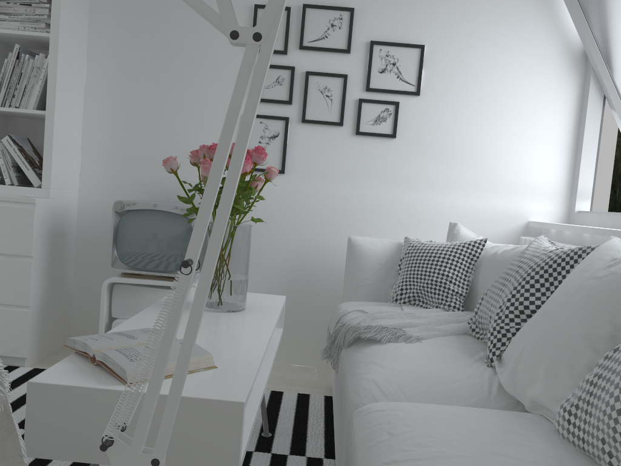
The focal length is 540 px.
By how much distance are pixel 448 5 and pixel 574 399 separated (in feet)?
7.63

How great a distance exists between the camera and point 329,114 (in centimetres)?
291

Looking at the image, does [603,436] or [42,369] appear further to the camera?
[42,369]

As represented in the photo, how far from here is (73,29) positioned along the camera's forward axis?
9.04 feet

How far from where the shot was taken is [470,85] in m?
2.89

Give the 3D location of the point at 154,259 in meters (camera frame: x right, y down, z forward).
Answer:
(-0.76, 0.13, 2.61)

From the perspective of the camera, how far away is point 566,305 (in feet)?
4.70

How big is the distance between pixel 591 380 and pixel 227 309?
116 cm

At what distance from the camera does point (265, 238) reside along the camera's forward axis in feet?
9.74

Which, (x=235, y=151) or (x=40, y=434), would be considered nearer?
(x=235, y=151)

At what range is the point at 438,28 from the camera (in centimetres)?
288

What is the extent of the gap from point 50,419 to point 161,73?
2.23m

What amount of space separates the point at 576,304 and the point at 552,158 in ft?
5.66

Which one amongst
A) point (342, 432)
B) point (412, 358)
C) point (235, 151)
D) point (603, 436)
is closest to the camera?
point (235, 151)

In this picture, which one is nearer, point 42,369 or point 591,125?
point 42,369

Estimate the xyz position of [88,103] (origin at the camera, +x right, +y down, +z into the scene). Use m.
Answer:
(-1.21, -0.71, 2.95)

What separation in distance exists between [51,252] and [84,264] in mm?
285

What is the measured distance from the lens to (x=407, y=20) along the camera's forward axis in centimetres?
288

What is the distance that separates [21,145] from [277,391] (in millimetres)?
1779

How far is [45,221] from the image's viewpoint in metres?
2.65

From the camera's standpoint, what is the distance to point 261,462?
1.89 metres

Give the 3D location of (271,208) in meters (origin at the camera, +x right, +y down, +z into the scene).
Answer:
(-0.21, -0.14, 2.96)

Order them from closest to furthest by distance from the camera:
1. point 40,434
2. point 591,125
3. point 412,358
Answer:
point 40,434, point 412,358, point 591,125
